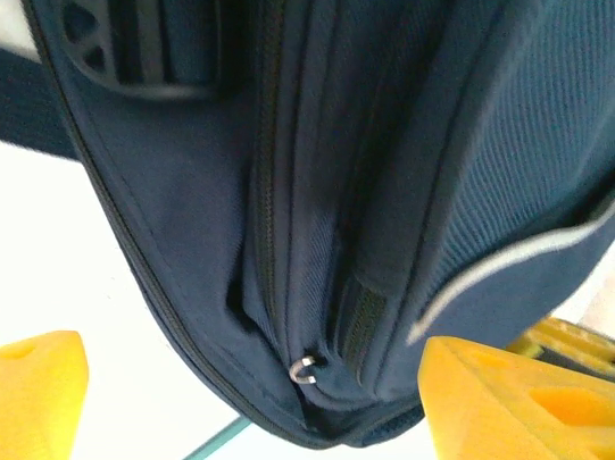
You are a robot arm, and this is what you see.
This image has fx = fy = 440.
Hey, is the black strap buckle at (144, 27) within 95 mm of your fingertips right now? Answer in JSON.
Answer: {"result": true}
